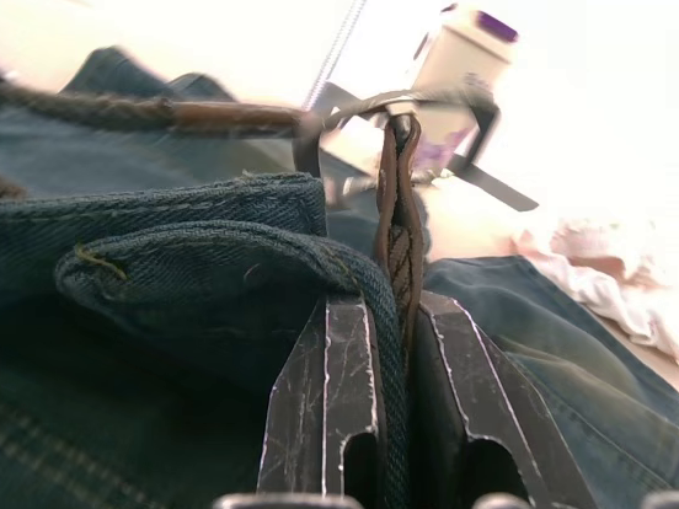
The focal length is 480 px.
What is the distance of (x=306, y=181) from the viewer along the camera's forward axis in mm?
97

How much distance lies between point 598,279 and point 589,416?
10.20 inches

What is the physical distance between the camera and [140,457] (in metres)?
0.11

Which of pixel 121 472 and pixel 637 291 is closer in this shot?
pixel 121 472

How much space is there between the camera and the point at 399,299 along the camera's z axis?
82 mm

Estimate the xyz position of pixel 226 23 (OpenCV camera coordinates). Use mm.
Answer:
(-178, -364, 756)

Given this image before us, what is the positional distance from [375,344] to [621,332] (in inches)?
18.61

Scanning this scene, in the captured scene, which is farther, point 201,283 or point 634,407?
point 634,407

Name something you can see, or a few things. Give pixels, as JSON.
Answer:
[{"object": "bent metal buckle", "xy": [484, 130]}]

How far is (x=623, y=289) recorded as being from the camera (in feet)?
1.53

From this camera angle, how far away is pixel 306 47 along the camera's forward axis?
75.7cm

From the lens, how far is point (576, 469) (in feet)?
0.19

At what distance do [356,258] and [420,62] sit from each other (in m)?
0.43

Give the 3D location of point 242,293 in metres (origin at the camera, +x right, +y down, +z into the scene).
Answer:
(-0.019, 0.008, 0.095)

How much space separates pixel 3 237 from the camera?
9.5 centimetres

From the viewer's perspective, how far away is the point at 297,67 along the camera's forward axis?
30.19 inches

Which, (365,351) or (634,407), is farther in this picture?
(634,407)

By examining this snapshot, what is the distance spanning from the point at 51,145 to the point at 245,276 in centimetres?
21.5
